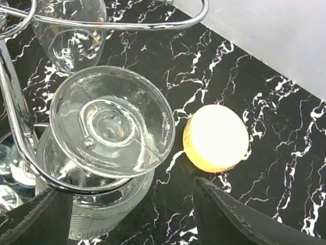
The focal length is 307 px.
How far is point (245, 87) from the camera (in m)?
0.585
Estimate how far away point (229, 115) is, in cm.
50.7
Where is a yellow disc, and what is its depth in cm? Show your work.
Location: (216, 138)
Edge pixels: (194, 112), (235, 165)
Size in the image = sqrt((235 - 194)**2 + (165 - 112)**2) = 67 px
Physical size ~ 10.5 cm
Depth = focal length * physical size / size in the image = 307 * 10.5 / 67 = 48.1 cm
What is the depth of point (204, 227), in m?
0.124
